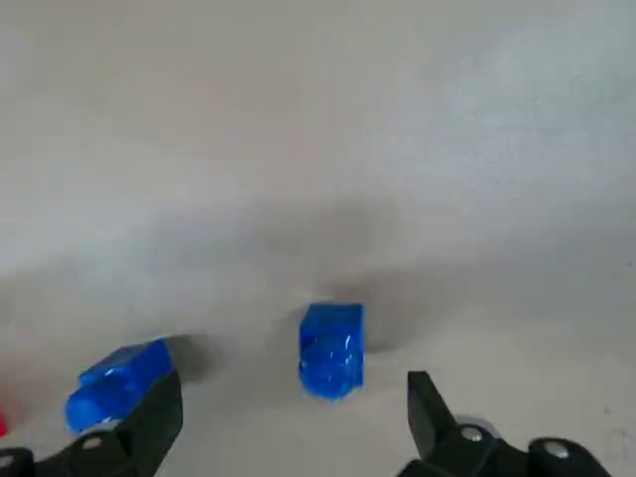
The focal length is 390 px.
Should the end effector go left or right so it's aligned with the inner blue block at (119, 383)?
left
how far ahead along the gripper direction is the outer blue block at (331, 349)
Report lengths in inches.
about 0.9 in
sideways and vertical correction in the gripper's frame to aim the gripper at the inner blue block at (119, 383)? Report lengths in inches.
left: 3.8 in, down: 1.0 in
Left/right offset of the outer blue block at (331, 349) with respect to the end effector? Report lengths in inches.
right: 0.6 in
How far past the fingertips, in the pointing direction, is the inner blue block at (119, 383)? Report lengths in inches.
about 1.6 in
